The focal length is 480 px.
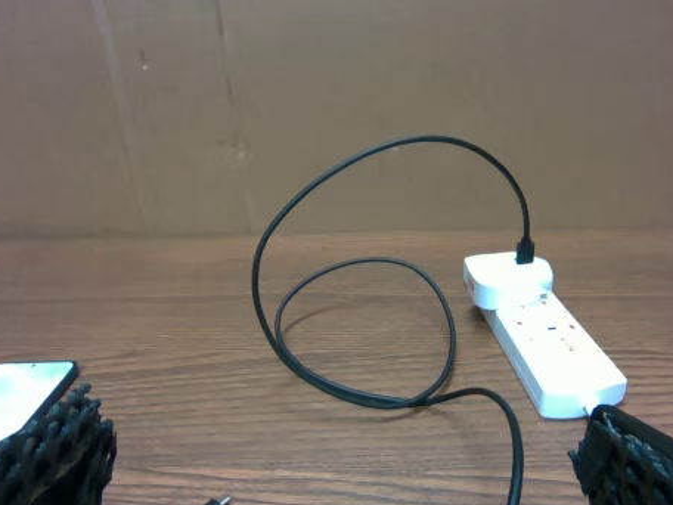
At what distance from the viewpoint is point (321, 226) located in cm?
63.9

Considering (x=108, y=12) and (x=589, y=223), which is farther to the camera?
(x=589, y=223)

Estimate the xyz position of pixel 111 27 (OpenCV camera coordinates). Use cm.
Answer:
(-25.5, -25.6, 55.1)

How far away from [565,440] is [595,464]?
0.254 metres

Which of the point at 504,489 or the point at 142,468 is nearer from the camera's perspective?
the point at 504,489

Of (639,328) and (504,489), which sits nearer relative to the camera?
(504,489)

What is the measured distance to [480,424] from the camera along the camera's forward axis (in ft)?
1.067

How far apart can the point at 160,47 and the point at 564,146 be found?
1.597ft

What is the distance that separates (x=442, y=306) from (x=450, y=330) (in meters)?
0.054

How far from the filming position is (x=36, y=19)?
55.7 cm

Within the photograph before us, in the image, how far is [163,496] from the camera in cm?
29.4

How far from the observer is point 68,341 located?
449mm

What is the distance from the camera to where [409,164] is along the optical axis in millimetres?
589

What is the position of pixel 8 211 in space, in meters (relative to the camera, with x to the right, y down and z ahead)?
(-0.457, -0.057, 0.679)

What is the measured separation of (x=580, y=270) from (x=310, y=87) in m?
0.364

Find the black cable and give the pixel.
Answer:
[357, 343]

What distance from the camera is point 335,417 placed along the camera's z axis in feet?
1.119

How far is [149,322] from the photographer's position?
468 mm
